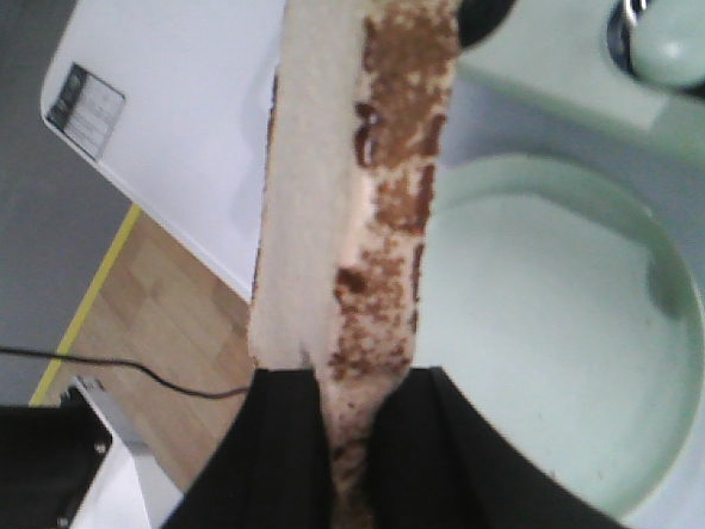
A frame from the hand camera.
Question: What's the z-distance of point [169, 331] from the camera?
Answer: Looks like 1769 millimeters.

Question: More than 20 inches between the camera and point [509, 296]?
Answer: no

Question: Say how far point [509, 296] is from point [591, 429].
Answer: Estimated: 74 millimeters.

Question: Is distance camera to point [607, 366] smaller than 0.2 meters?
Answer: no

